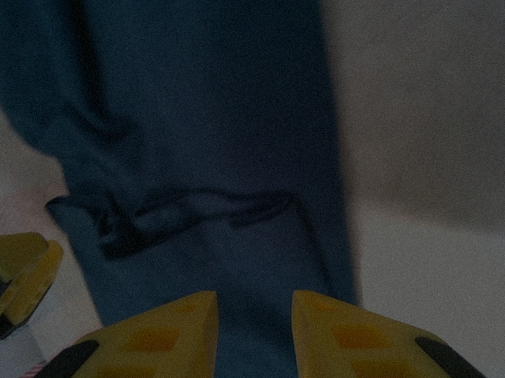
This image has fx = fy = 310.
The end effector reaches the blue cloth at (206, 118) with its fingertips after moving 1.7 cm to the left, 4.6 cm up and 4.4 cm forward.
